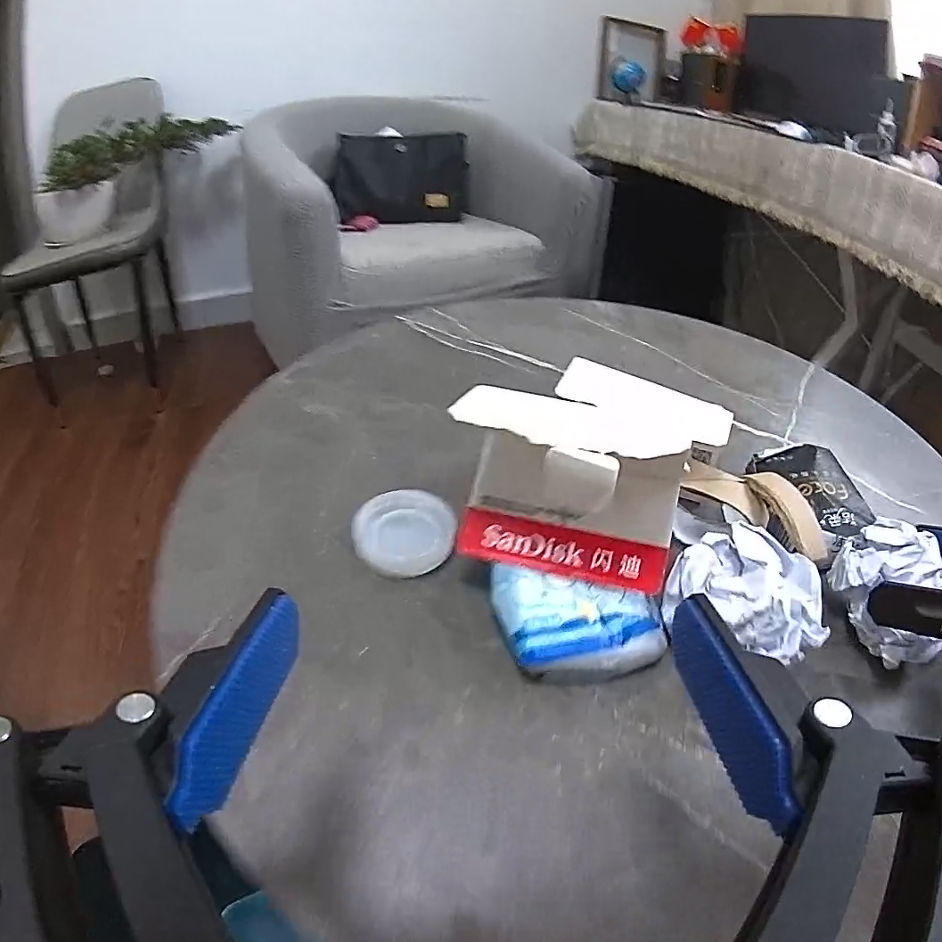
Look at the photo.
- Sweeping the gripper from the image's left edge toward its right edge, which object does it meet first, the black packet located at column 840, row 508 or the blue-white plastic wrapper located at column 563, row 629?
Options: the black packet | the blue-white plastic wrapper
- the blue-white plastic wrapper
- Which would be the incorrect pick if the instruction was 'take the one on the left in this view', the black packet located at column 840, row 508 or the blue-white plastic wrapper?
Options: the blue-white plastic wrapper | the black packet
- the black packet
